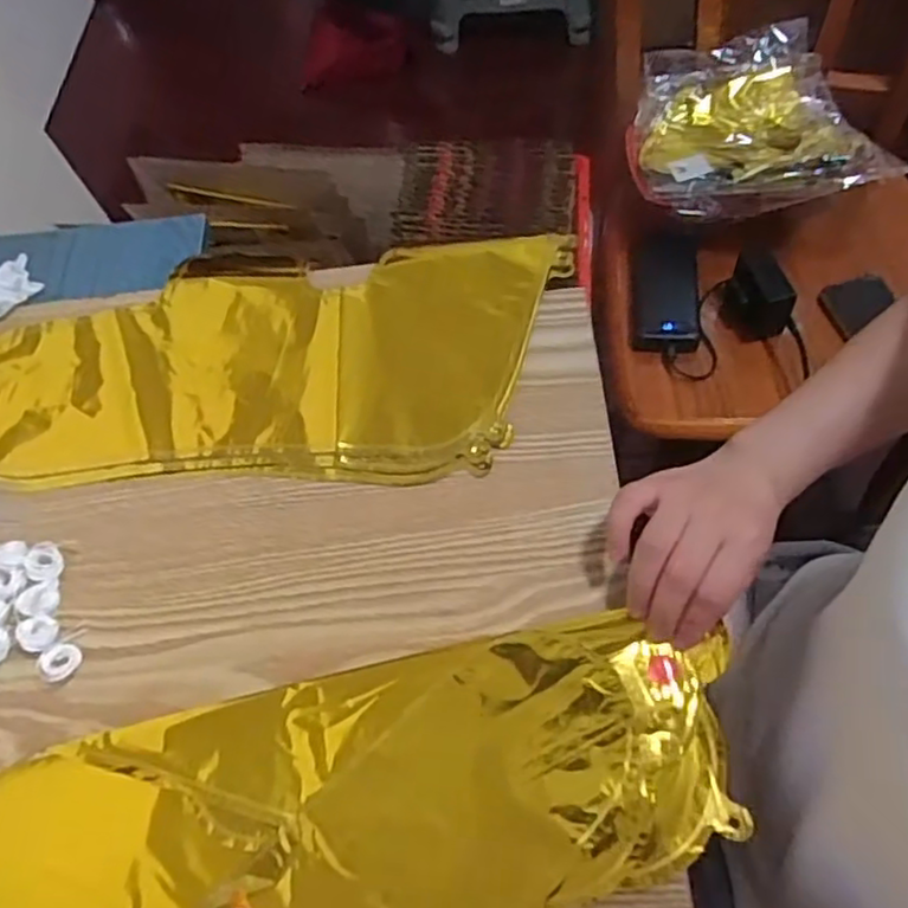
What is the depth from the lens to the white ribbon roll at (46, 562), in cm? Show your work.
Edge pixels: (23, 562), (64, 562)
Real span across the view ≈ 2.4 cm
Span in the image = 64 - 23 = 41 px
Focal length ≈ 780 px
Distance from the camera = focal length × real span / span in the image = 780 × 2.4 / 41 = 45.7 cm
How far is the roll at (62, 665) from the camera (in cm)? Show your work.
Edge pixels: (41, 675), (80, 649)
Real span across the view ≈ 2.6 cm
Span in the image = √((80 - 41)² + (675 - 649)²) = 47 px
Distance from the camera = focal length × real span / span in the image = 780 × 2.6 / 47 = 43.1 cm
